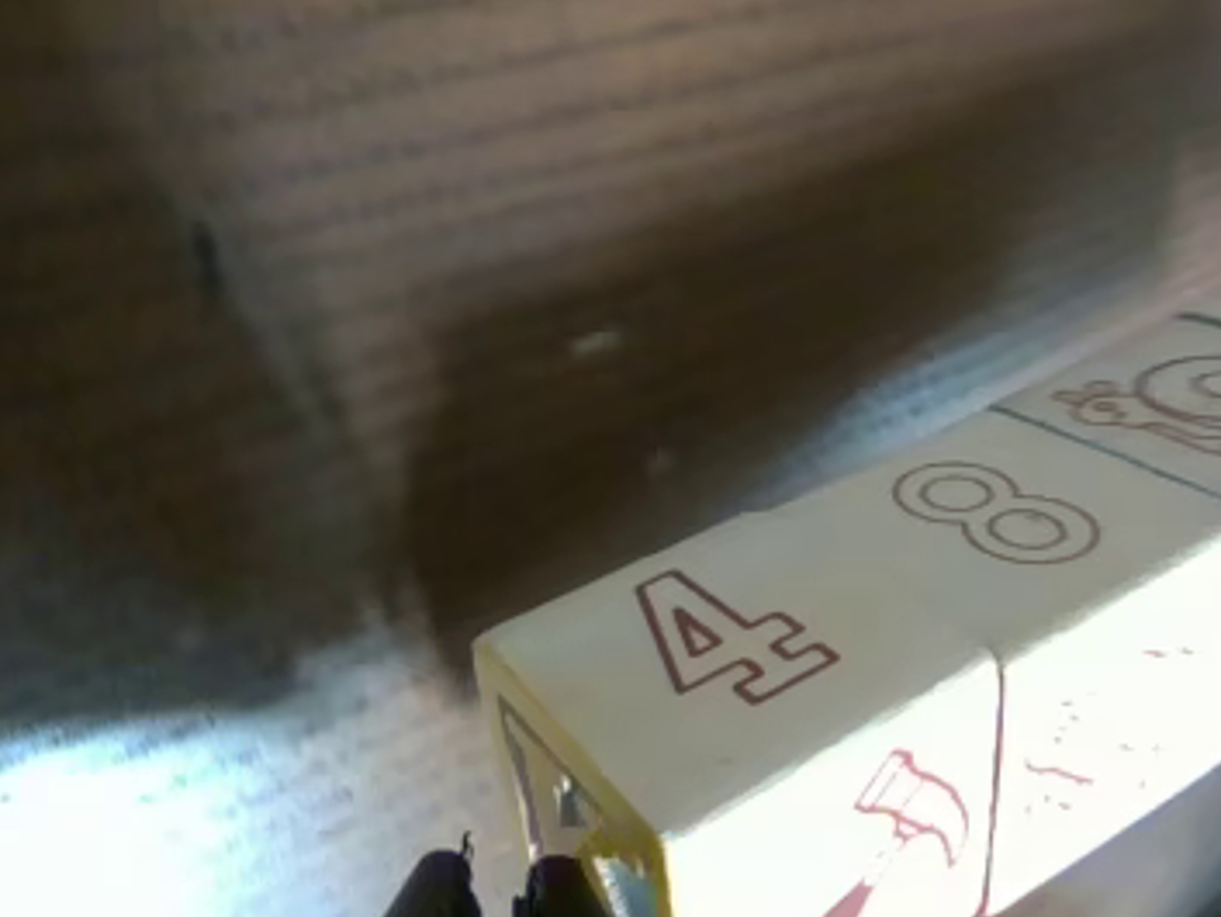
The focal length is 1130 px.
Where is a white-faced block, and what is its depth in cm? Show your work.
Location: (741, 707)
Opposite edges: (593, 866), (954, 628)
Apparent span = √((954 − 593)² + (866 − 628)²) = 432 px
Actual span ≈ 3.5 cm
Depth = focal length × actual span / apparent span = 1130 × 3.5 / 432 = 9.2 cm
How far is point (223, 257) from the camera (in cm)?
8.1
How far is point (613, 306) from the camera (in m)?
0.105
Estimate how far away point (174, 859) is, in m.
0.103
